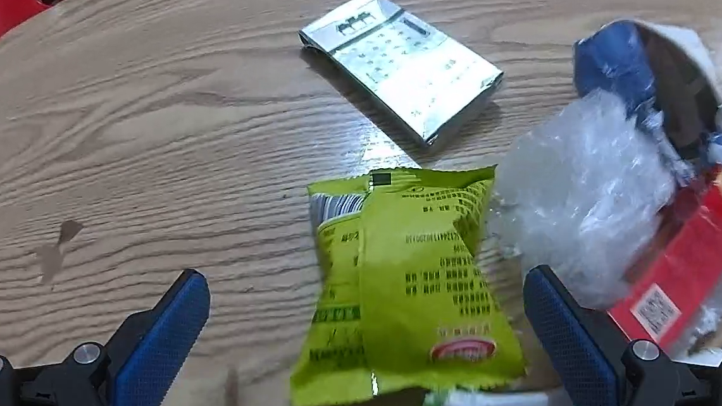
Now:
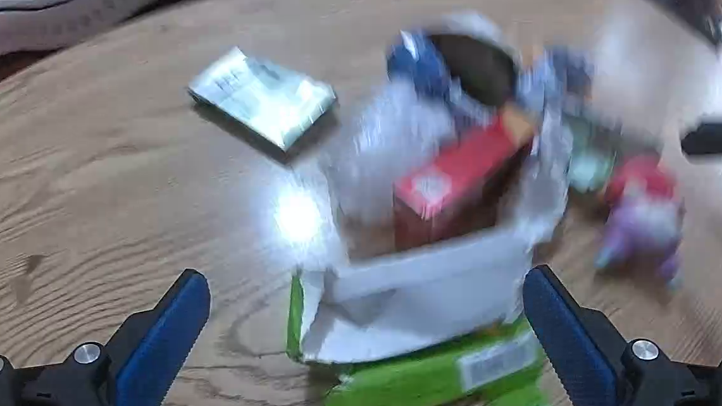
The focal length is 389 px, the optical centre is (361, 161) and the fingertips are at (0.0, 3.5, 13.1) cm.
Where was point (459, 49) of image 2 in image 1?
[663, 68]
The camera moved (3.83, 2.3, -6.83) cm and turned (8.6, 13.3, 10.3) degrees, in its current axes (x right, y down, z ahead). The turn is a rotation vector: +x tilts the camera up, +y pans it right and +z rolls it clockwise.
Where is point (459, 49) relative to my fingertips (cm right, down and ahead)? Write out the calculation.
Match in image 1: (663, 68)
Lens distortion: too large to triangulate
Depth ≈ 25.6 cm
Right of the camera ≈ 6.8 cm
Down from the camera ≈ -7.8 cm
Offset = (right, down, depth) - fingertips = (6.8, -7.8, 25.6) - (0.0, 3.5, 13.1) = (6.8, -11.3, 12.5) cm
Would closing now pinch that exact spot? no
